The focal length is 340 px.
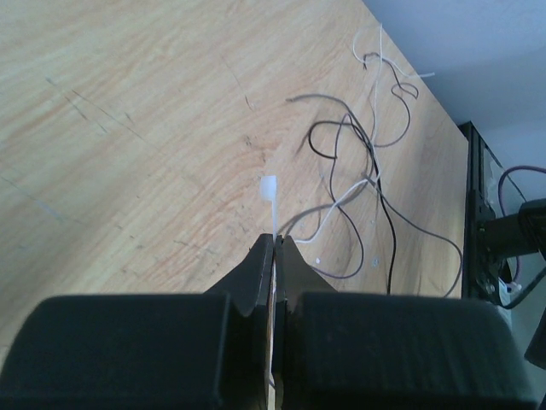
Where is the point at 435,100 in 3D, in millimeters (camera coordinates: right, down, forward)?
(311, -202, 637)

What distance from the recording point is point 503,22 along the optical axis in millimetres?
581

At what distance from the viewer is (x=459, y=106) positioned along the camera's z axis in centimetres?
70.7

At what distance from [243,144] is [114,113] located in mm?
106

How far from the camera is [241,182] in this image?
27.9cm

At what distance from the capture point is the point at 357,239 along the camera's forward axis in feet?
1.142

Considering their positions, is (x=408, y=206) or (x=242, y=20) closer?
(x=242, y=20)

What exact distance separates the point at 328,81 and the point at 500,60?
428 mm

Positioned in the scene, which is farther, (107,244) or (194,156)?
(194,156)

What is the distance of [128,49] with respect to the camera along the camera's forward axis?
0.835ft

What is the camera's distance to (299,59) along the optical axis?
1.298 feet

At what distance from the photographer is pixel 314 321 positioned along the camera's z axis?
0.033 m

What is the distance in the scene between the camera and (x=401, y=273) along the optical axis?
37.6cm

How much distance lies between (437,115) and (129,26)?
548 mm

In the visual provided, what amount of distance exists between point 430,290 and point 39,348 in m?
0.438

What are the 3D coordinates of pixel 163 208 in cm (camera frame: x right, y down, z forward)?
(-7.6, 0.2, 22.9)

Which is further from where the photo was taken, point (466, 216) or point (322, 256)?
point (466, 216)
